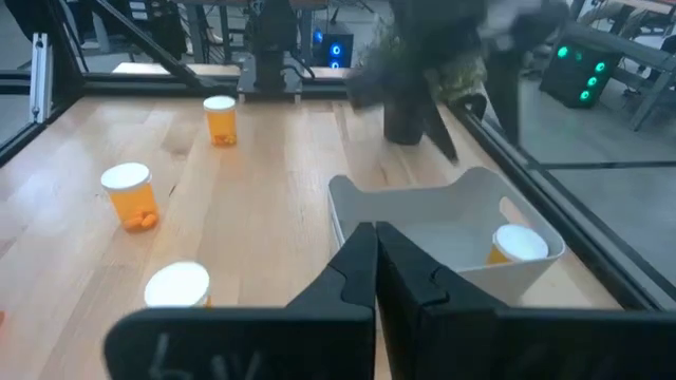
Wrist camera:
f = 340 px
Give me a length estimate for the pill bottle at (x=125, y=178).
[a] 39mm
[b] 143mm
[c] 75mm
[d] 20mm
[c]
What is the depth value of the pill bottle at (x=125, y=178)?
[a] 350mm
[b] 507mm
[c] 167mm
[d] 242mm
[a]
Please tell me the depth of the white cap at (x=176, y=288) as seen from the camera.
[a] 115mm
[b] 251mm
[b]
